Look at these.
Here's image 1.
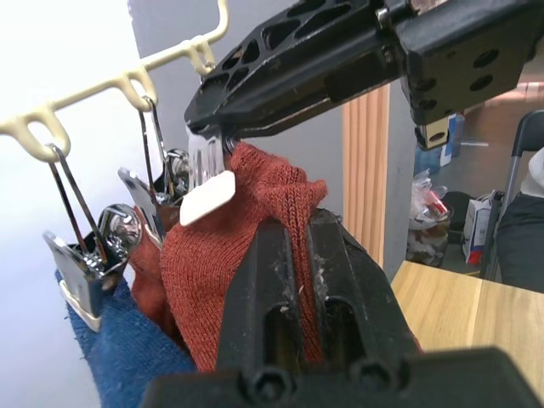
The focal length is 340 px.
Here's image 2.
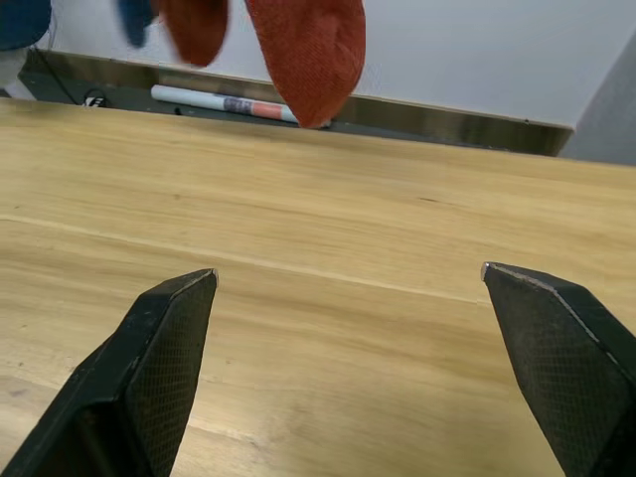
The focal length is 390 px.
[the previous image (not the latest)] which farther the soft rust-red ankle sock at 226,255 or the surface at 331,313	soft rust-red ankle sock at 226,255
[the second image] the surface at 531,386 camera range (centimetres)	8.2
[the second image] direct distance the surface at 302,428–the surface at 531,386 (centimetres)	10.6
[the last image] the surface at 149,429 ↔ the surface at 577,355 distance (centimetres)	7.3
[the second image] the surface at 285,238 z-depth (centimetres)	24.3
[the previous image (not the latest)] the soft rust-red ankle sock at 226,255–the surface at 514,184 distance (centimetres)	106.2
